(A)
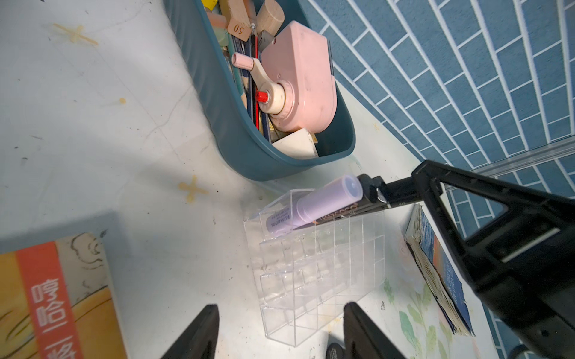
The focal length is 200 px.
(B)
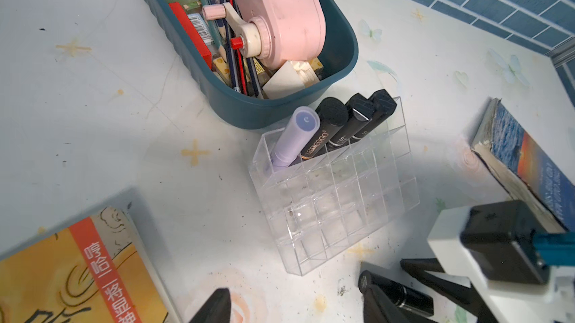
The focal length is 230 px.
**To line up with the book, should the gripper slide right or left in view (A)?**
right

